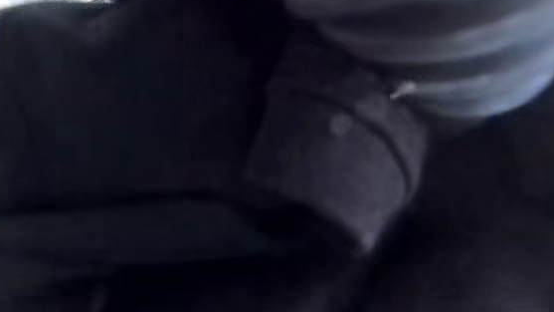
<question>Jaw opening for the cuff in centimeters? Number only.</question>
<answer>4.2</answer>
